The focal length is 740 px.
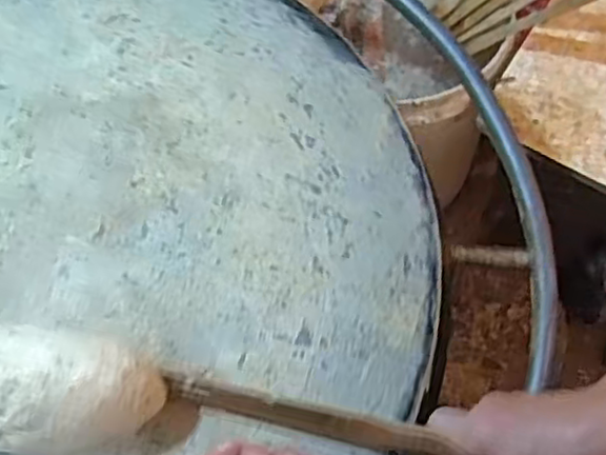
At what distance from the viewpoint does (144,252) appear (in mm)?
569

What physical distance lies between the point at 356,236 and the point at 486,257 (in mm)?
104

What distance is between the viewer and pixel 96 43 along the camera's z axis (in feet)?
2.163

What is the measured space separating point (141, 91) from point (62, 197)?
0.357ft

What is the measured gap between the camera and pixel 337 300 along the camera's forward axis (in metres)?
0.540

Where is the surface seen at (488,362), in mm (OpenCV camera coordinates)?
(291, 211, 1119)

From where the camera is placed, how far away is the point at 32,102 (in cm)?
63.5

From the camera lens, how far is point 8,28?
26.47 inches

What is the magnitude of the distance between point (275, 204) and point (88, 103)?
6.94 inches

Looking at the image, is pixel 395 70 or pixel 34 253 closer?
pixel 34 253

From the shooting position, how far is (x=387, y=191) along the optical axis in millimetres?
577

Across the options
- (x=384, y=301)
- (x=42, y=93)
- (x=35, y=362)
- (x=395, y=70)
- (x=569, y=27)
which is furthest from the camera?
(x=395, y=70)

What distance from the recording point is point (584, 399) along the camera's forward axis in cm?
41.1

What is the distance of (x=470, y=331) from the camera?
3.729 ft

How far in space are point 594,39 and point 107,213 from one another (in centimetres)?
57.8

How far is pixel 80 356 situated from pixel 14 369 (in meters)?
0.041

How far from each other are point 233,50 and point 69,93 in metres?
0.135

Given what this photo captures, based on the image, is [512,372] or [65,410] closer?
[65,410]

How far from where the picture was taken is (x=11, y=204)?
1.960 feet

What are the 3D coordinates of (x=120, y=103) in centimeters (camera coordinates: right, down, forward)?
(-14.3, -9.6, 62.9)

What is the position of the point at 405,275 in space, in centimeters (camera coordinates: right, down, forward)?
(7.6, 3.6, 54.2)

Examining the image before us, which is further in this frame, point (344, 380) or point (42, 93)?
point (42, 93)

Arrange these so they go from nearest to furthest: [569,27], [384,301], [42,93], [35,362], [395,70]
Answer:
[35,362] → [384,301] → [42,93] → [569,27] → [395,70]
